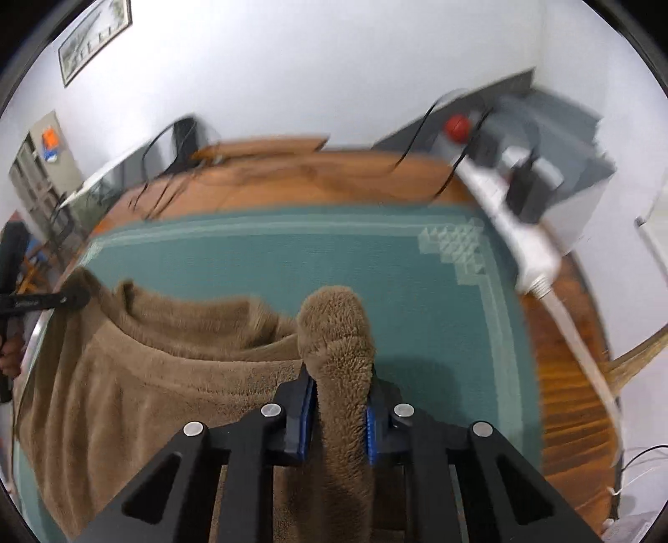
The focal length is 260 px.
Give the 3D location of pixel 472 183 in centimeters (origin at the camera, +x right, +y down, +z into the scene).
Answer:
(19.0, -15.6, 30.1)

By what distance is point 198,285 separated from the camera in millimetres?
254

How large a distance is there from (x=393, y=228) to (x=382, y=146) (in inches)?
62.62

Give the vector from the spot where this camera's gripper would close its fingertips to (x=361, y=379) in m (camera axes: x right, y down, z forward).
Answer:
(0.008, -0.004, -0.037)

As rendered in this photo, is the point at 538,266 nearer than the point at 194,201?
Yes

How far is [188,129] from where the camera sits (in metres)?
1.37

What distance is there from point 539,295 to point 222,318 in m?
0.31

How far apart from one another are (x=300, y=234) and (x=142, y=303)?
0.20m

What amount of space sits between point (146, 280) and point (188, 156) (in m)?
1.78

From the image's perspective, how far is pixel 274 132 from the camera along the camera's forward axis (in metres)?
1.50

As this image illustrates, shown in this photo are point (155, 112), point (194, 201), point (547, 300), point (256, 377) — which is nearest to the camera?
point (256, 377)

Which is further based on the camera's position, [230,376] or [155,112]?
[155,112]

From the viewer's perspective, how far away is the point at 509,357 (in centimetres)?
18.0

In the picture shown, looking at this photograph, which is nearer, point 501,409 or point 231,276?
point 501,409

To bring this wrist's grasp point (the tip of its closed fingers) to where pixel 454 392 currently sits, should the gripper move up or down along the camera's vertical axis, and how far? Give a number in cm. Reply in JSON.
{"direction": "down", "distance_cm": 3.8}

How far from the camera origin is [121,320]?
20.0cm

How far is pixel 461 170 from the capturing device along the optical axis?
0.33 meters

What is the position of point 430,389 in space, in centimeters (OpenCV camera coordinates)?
(6.9, 7.2, 17.4)

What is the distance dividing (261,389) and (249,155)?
1.54 meters

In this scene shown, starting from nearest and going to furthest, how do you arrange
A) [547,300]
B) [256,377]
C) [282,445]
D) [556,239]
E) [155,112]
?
1. [282,445]
2. [256,377]
3. [547,300]
4. [556,239]
5. [155,112]

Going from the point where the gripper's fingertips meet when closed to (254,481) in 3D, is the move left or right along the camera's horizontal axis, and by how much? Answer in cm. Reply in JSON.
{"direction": "left", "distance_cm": 2.1}

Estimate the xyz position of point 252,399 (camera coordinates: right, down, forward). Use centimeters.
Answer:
(-5.2, 6.4, 14.2)

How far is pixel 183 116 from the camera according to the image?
1344 millimetres

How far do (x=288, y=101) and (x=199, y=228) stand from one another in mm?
1547

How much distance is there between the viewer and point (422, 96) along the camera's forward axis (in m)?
1.21

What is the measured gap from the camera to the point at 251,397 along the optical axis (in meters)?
0.14

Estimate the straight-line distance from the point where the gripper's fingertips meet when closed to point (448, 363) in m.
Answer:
0.10
